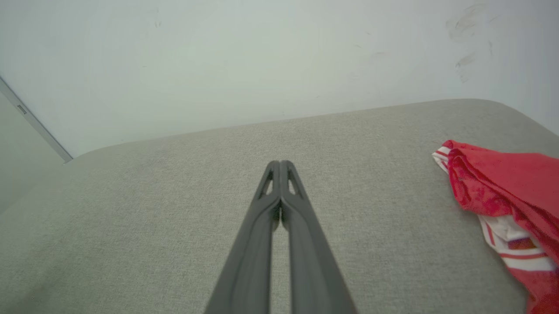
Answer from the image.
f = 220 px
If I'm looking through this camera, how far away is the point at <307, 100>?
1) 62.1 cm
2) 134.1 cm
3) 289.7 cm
1)
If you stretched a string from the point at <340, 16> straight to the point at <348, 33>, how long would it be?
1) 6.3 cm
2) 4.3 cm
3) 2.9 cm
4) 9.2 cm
2)
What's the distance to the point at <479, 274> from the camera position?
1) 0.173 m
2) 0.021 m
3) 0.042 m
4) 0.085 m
1)
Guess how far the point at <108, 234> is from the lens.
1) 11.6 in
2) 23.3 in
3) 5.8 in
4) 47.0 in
1)
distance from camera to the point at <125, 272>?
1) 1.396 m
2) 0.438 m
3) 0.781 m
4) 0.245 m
4)
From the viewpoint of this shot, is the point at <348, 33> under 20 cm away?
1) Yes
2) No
2)
